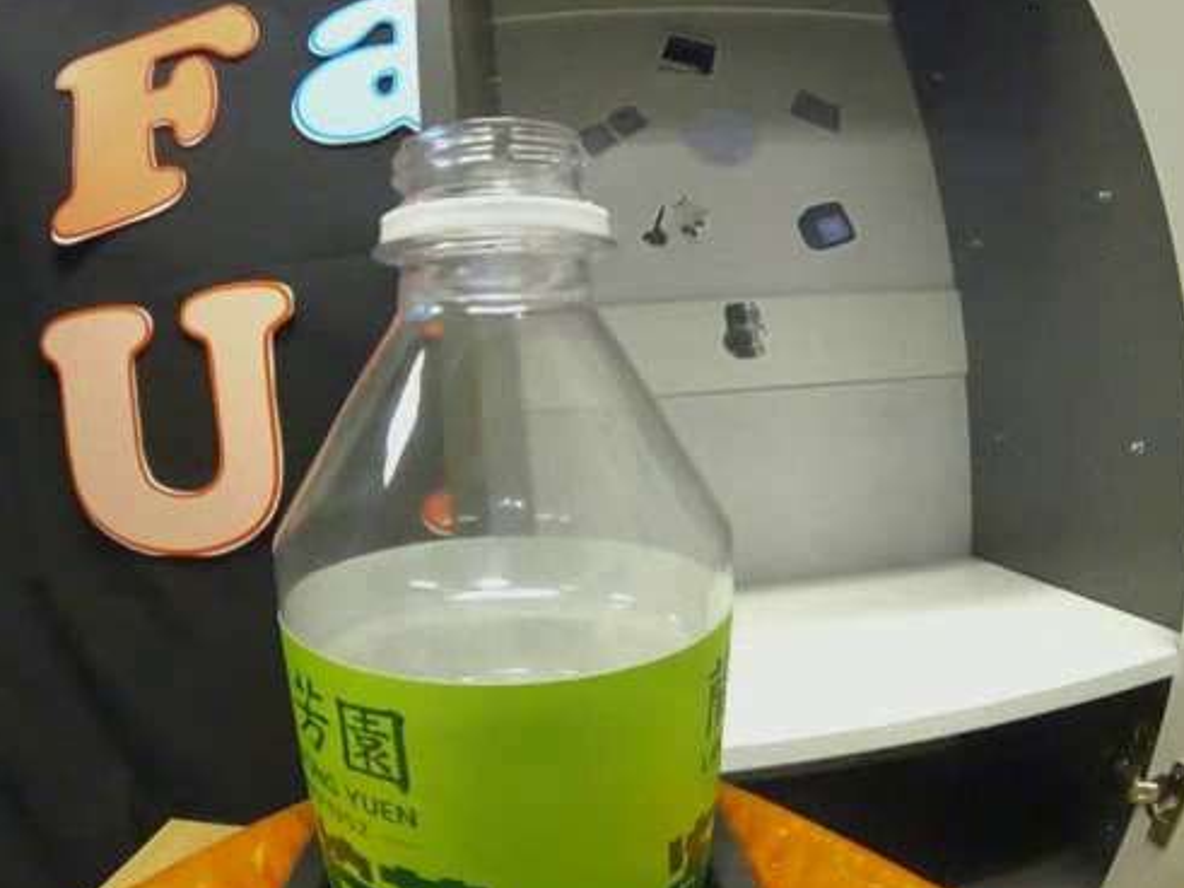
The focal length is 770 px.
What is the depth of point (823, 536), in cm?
56.0
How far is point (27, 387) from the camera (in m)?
0.77
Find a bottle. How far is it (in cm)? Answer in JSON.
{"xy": [505, 541], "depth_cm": 9.0}
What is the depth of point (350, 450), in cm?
10.1
